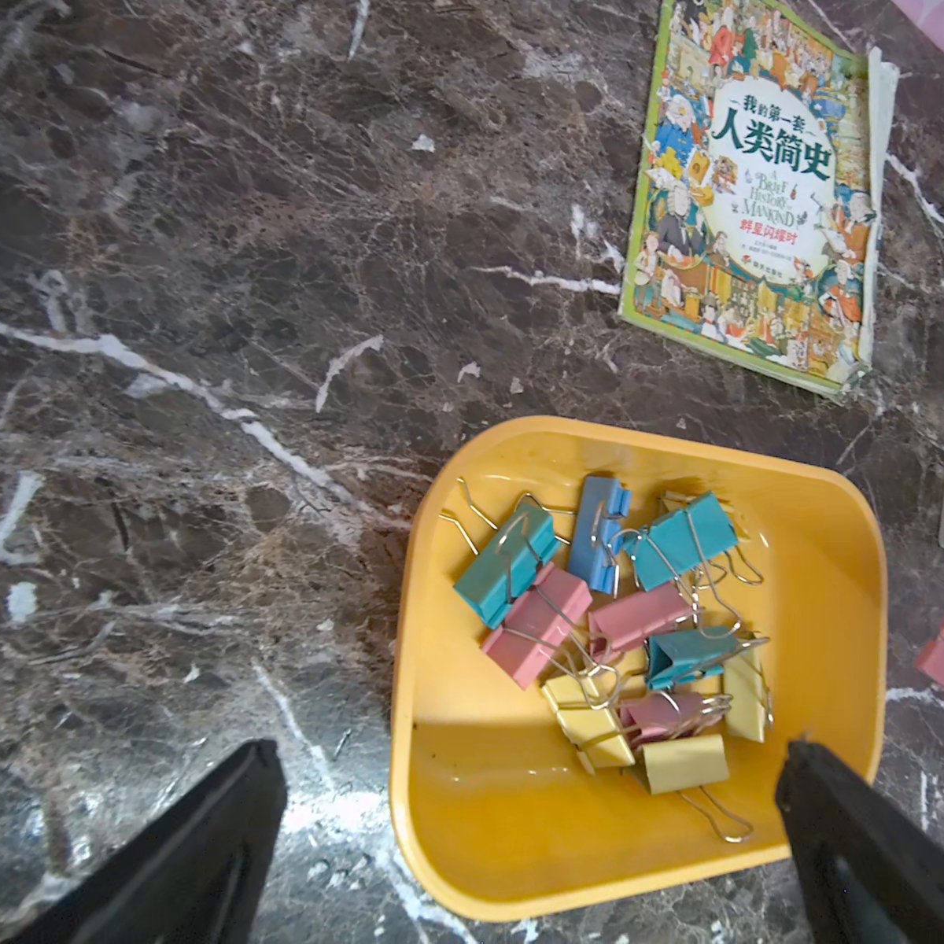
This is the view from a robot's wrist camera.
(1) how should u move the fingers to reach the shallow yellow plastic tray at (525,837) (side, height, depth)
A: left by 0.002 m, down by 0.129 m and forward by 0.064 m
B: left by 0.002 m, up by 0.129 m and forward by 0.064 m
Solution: A: left by 0.002 m, down by 0.129 m and forward by 0.064 m
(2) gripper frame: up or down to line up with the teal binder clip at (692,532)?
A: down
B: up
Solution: A: down
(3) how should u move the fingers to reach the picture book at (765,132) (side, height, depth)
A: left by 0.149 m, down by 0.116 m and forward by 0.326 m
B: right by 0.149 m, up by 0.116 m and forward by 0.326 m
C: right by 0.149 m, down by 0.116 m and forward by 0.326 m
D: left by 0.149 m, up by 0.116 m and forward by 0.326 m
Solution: B: right by 0.149 m, up by 0.116 m and forward by 0.326 m
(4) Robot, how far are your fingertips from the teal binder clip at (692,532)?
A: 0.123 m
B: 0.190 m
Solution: B: 0.190 m
